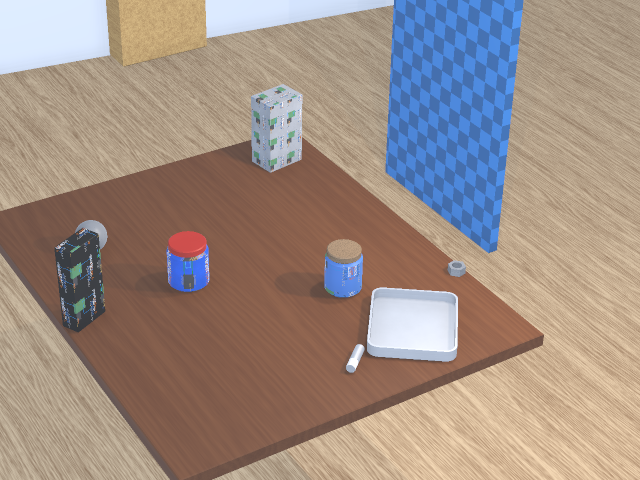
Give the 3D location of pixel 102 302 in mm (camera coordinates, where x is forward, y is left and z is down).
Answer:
(2638, 422, 121)

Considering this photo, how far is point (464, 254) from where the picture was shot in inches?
159.23

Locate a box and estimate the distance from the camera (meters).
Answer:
[276, 127], 3.056 meters

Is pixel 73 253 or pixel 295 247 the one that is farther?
pixel 295 247

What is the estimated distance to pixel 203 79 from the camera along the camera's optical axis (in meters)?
4.965

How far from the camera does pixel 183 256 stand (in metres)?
2.665

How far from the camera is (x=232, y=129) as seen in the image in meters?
4.656

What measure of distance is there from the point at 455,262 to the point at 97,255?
2.401 feet

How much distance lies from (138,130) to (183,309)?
206.7 centimetres

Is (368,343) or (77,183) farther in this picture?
(77,183)

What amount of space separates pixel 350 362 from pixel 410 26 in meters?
1.787

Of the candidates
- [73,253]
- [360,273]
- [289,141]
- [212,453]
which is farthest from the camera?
[289,141]

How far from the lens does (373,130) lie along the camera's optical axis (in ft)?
15.312

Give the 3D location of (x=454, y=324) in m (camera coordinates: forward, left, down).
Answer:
(2.637, -0.261, 0.164)

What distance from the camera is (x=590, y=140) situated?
15.205 feet

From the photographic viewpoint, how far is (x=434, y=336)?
102.51 inches

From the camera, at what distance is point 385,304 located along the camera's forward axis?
2.687 metres

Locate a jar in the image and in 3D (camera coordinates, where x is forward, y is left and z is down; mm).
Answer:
(343, 268), at (2663, -46, 56)

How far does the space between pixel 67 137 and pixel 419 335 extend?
2304 millimetres
